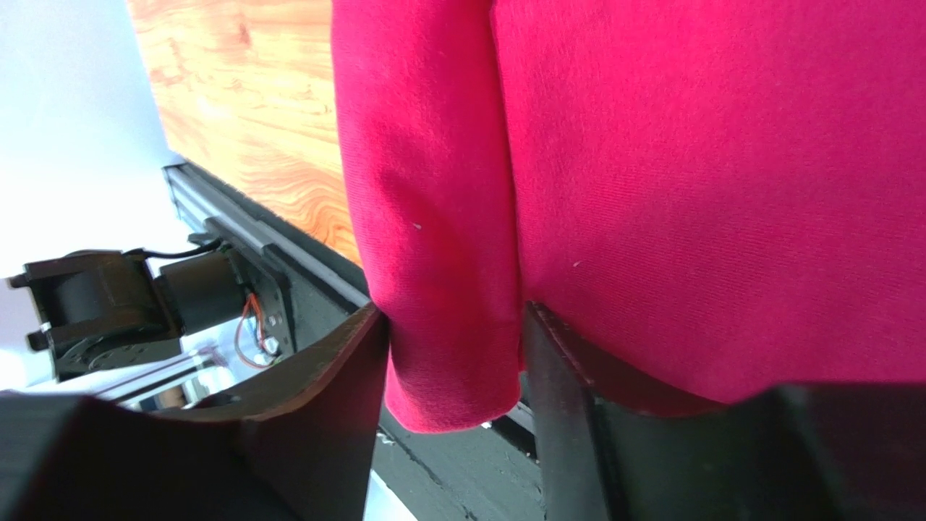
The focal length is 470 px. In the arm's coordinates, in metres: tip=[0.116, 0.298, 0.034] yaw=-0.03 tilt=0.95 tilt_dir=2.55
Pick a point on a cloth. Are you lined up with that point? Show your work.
Cloth: pixel (638, 163)
Spot straight below the gripper: (454, 312)
Offset right in the image: about 0.044 m
Offset up in the image: about 0.052 m
Image right, in the arm's axes = (cos(yaw), sin(yaw)) = (cos(-0.03), sin(-0.03)) = (1.000, -0.030)
Image up, in the arm's axes = (-sin(yaw), cos(yaw)) = (0.030, 1.000)
Move = offset right * image right + offset up * image up = 0.044 * (1.000, -0.030) + 0.052 * (0.030, 1.000) = (0.046, 0.051) m
Goal = tip + move = (0.116, 0.298) + (0.046, 0.051) = (0.162, 0.349) m
Distance to move = sqrt(0.046^2 + 0.051^2) = 0.069 m
Lined up (within 0.02 m)? 0.069 >= 0.02, so no
